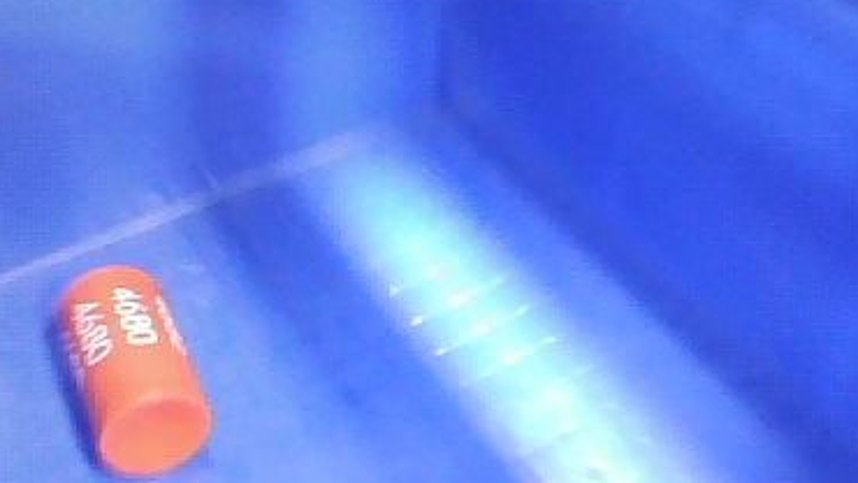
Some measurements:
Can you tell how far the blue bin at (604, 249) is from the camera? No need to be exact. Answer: About 51cm
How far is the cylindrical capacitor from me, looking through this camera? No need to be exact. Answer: About 46cm
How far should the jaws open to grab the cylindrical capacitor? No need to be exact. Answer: About 4cm
